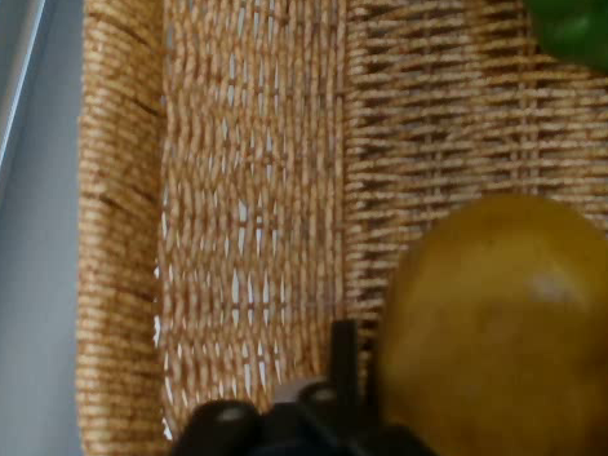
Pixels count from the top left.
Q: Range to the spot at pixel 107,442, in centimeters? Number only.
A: 17.6
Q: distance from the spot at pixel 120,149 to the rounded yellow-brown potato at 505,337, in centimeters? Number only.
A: 9.9
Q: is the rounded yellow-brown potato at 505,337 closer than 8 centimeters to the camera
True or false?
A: false
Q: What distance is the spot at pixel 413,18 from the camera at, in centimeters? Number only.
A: 23.0
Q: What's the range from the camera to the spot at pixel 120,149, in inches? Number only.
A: 7.4
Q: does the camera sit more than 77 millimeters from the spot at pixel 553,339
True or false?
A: true
